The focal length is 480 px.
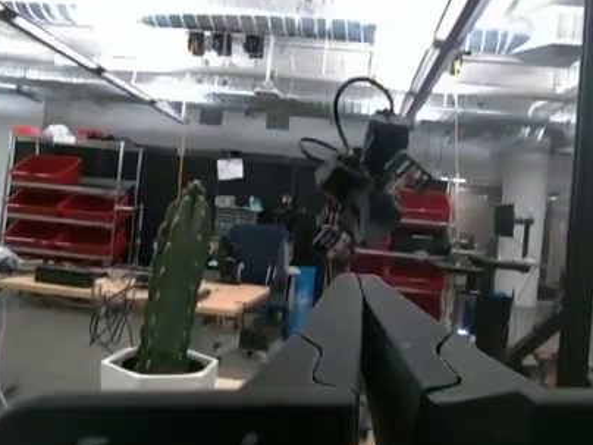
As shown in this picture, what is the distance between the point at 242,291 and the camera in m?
2.492

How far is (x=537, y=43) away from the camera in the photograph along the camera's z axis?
3730mm

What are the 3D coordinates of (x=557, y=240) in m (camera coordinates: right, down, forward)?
(2.548, 0.174, 4.519)

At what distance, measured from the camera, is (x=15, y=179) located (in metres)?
5.045

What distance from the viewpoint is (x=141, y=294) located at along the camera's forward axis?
7.007 feet

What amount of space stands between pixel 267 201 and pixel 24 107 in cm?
291.7

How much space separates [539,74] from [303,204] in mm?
2668

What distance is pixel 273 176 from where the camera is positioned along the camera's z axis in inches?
207.18

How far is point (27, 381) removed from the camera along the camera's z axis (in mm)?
3010

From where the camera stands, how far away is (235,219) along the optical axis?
5218 millimetres

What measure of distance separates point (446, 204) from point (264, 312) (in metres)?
2.825

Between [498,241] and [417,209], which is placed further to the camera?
[417,209]

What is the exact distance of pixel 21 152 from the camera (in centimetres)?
521.4

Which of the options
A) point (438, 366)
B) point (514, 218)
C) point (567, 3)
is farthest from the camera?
point (514, 218)

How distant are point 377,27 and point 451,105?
1334 millimetres

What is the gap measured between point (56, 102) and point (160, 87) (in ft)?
3.951

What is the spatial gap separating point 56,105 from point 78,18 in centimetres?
139.3

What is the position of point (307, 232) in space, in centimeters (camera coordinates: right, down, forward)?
(12.0, 10.7, 495.8)

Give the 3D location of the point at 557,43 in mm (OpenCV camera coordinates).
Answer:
(2108, -1447, 3712)

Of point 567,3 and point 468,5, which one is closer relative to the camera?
point 468,5

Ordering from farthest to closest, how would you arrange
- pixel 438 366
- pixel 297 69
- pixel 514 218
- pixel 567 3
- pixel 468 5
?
pixel 297 69 → pixel 514 218 → pixel 567 3 → pixel 468 5 → pixel 438 366

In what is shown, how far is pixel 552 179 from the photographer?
15.497 feet

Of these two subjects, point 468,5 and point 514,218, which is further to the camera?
point 514,218
